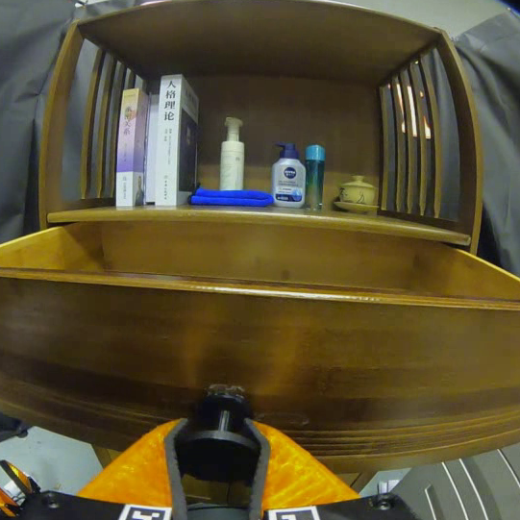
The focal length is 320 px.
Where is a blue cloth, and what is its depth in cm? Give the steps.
Pixel: (207, 197)
Opposite edges: (191, 196), (272, 198)
Size in the image = √((272 − 191)² + (198 − 196)²) = 81 px
Physical size ≈ 13.2 cm
Depth = focal length × physical size / size in the image = 320 × 13.2 / 81 = 52.1 cm
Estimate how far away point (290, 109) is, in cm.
55.0
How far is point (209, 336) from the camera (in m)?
0.141
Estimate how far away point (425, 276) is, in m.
0.367
